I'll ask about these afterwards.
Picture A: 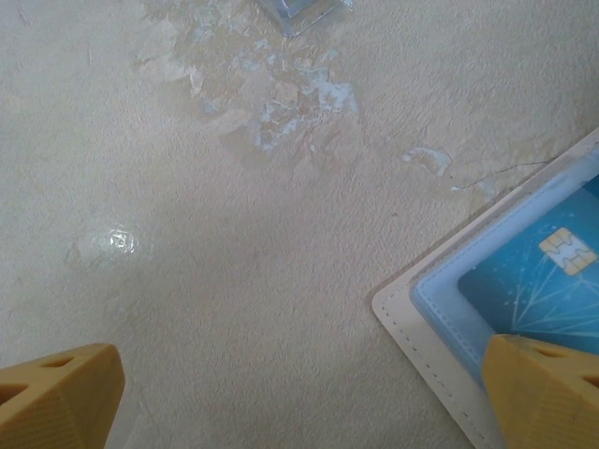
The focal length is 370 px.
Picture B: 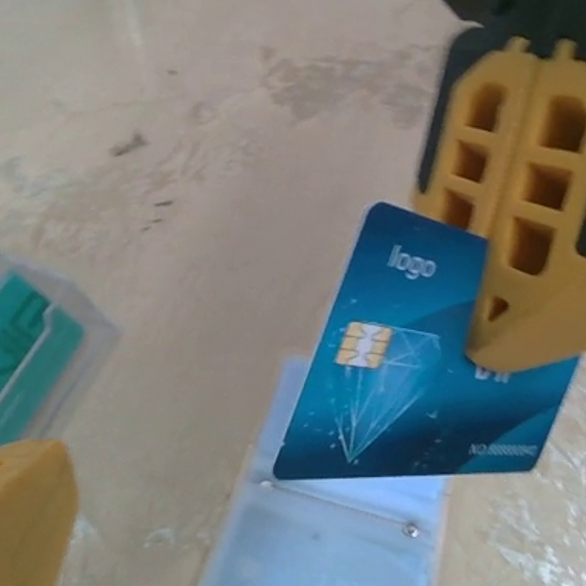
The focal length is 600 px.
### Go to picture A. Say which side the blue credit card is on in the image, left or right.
right

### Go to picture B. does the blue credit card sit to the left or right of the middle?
right

